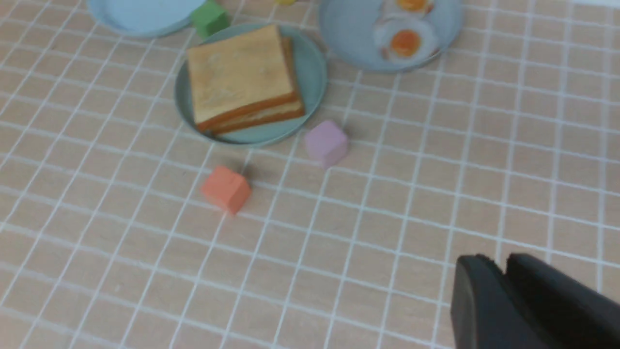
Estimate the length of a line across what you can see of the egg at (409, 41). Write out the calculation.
True size ≈ 7.9 cm
Endpoints: (374, 41), (438, 41)
Apparent size = 438 − 374 = 64 px
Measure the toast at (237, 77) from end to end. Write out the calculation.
True size ≈ 11.5 cm
Endpoints: (192, 91), (286, 64)
Apparent size = √((286 − 192)² + (91 − 64)²) = 98 px
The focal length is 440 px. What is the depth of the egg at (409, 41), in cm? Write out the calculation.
Distance from the camera = focal length × true size ÷ apparent size = 440 × 7.9 ÷ 64 = 54.3 cm
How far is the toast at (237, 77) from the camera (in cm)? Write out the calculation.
Distance from the camera = focal length × true size ÷ apparent size = 440 × 11.5 ÷ 98 = 51.6 cm
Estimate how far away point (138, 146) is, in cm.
53.4
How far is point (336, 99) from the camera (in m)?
0.543
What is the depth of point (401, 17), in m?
0.573
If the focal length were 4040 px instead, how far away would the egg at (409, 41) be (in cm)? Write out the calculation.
Distance from the camera = focal length × true size ÷ apparent size = 4040 × 7.9 ÷ 64 = 498.7 cm
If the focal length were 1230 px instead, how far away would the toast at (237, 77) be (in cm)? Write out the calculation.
Distance from the camera = focal length × true size ÷ apparent size = 1230 × 11.5 ÷ 98 = 144.3 cm
